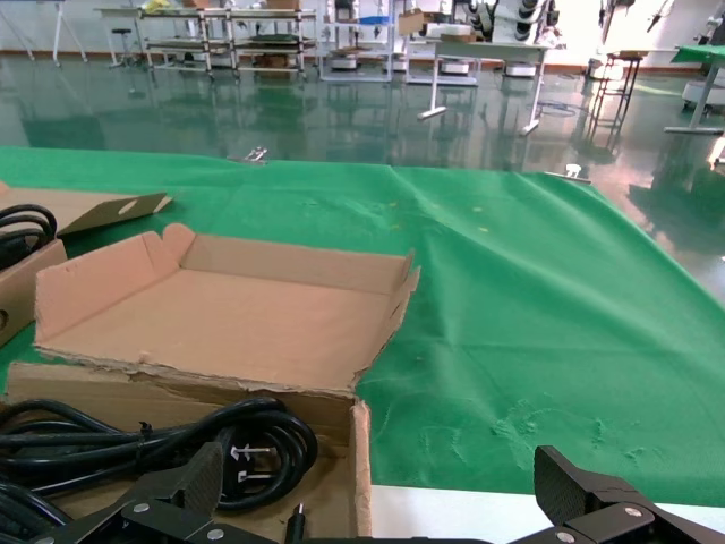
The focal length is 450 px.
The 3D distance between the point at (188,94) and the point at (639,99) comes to 13.7 ft.
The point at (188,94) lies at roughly 13.9 ft from the camera.
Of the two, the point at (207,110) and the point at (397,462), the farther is the point at (207,110).
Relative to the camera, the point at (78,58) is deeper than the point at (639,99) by 4.9 ft.
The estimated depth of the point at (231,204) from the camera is 1.9 ft.
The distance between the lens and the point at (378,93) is 13.6 ft.
